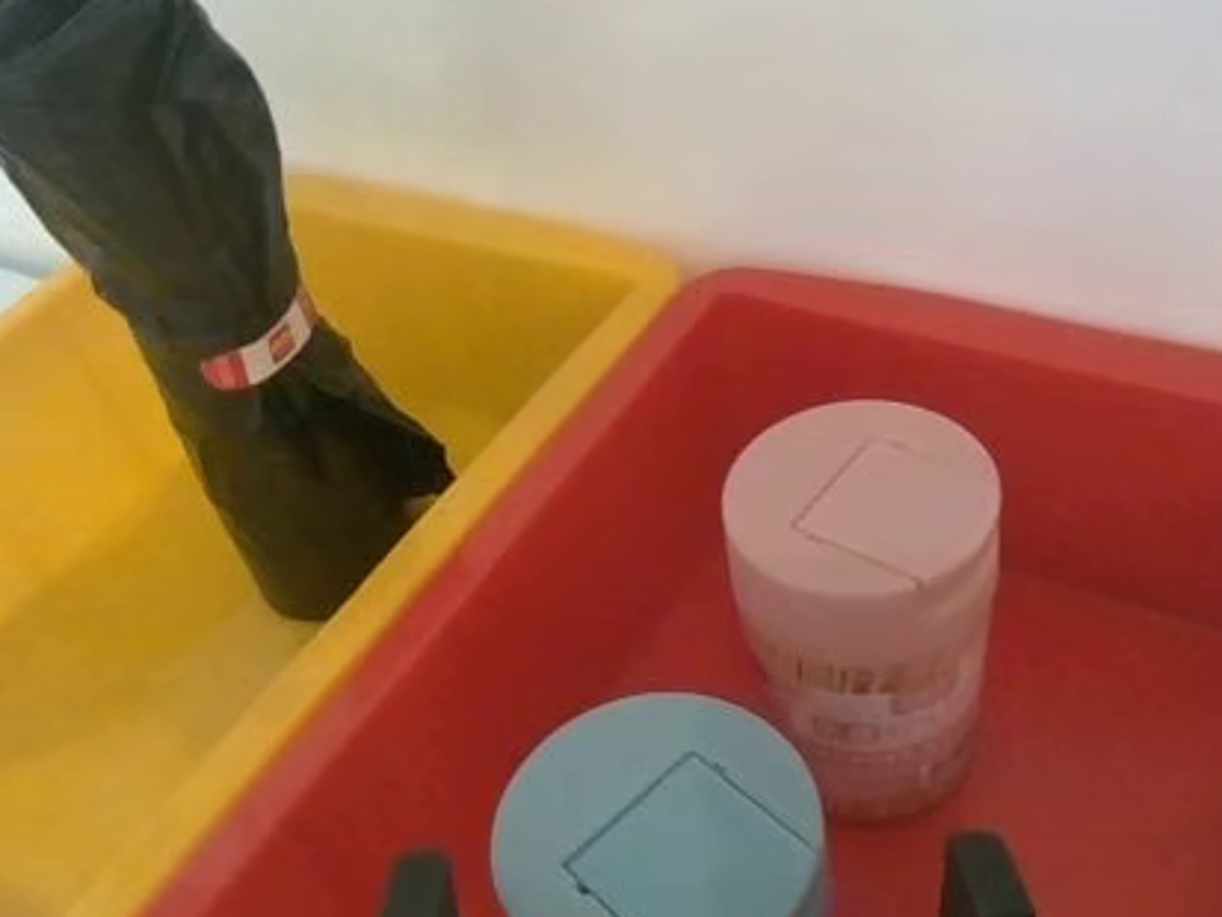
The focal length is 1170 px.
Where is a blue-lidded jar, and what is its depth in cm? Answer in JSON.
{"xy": [655, 862], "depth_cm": 16.6}
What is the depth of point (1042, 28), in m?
0.216
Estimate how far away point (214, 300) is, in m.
0.239
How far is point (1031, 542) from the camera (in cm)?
28.1
